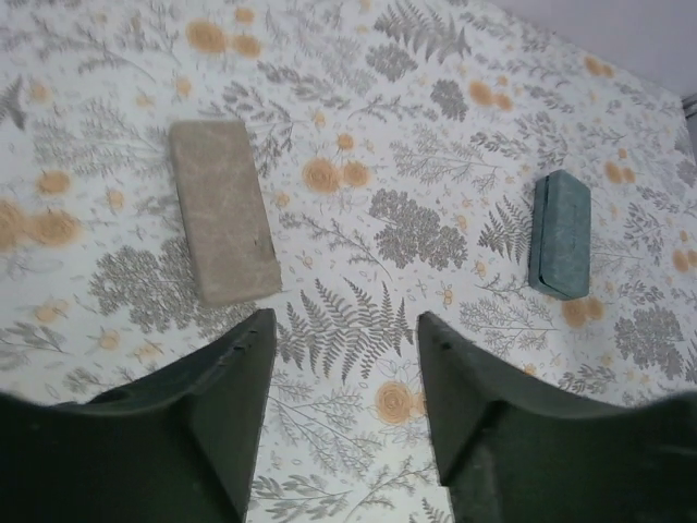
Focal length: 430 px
Estimate how far from the lens the point at [147, 459] is. [inches] Answer: Estimated at 2.3 in.
Estimate depth: the point at [368, 449]. [inches] Answer: I'd say 15.2 in.
Find the distance between the point at [75, 207] and the camera. [inches] Answer: 13.4 in.
Report the depth value at the point at [251, 306]. [inches] Answer: It's about 14.8 in away.
From where this photo was taken, how far away is the point at [43, 382]? [inches] Answer: About 11.9 in.
What depth would a depth sensor at the camera report for the point at [680, 230]? [inches] Answer: It's 27.5 in away.
